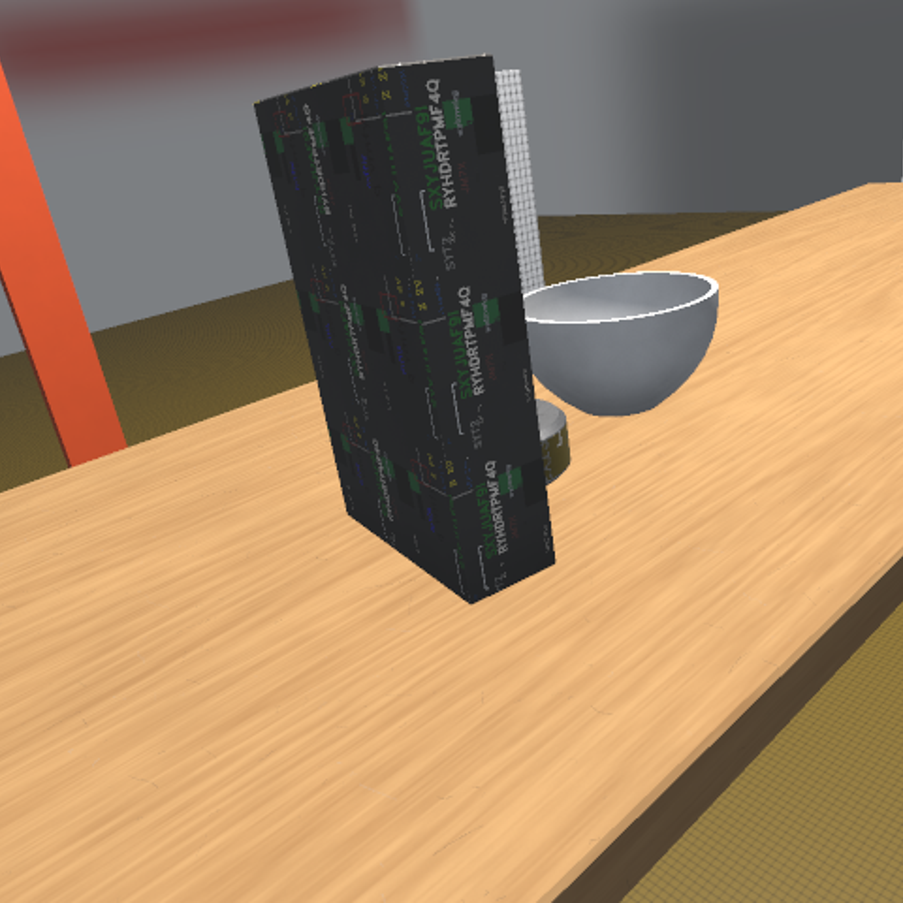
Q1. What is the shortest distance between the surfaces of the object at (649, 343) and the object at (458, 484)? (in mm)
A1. 103

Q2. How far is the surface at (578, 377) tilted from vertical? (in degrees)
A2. 23

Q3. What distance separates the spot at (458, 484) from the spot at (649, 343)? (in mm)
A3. 209

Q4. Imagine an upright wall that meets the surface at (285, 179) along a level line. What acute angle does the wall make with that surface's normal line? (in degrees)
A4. 90

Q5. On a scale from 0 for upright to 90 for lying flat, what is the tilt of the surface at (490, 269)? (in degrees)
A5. 0

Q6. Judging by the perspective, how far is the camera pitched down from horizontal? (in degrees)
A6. 22

